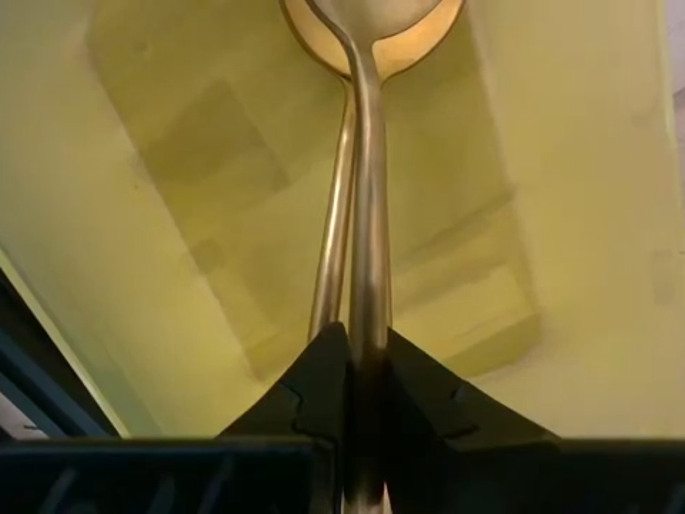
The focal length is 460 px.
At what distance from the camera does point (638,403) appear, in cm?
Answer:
19.2 centimeters.
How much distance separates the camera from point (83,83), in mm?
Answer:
134 millimeters.
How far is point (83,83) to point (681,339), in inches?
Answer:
8.9 inches.
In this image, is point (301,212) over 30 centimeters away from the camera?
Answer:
Nope.
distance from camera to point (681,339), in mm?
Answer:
181 millimeters.
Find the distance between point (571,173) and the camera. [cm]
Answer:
15.4 centimeters.
